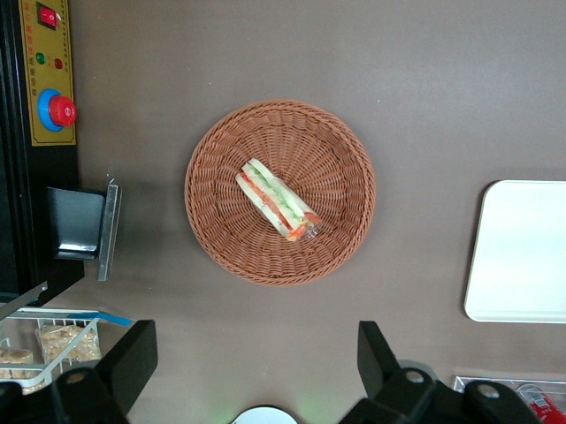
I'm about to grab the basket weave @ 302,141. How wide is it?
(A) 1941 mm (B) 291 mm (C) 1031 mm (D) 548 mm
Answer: B
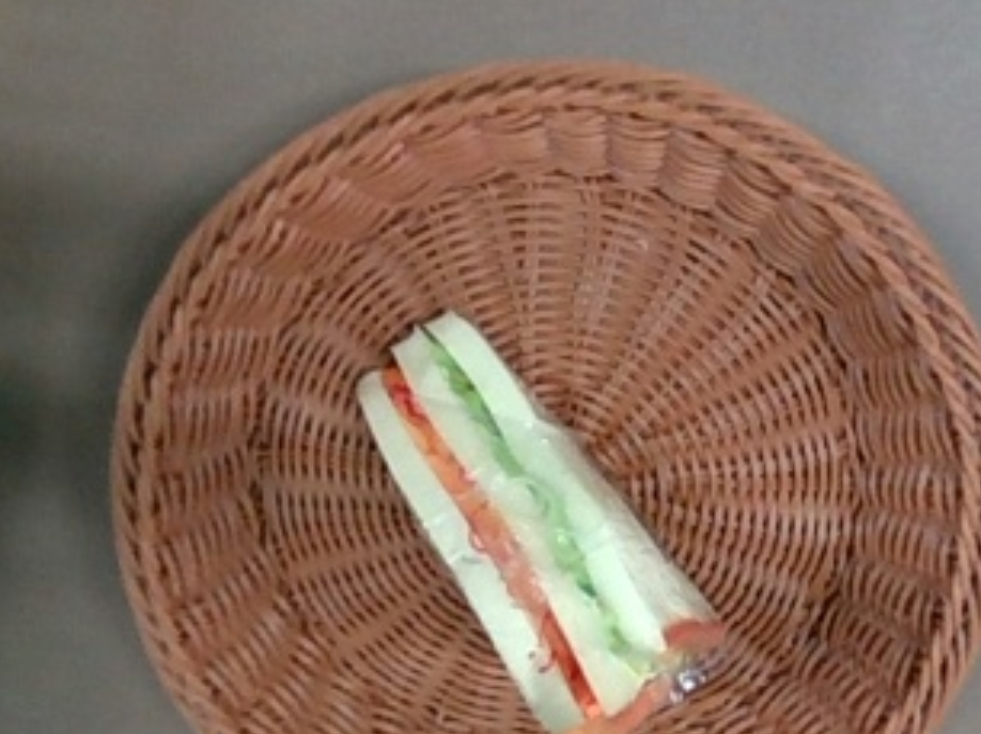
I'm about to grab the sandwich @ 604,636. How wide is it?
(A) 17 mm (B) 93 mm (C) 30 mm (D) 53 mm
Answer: D
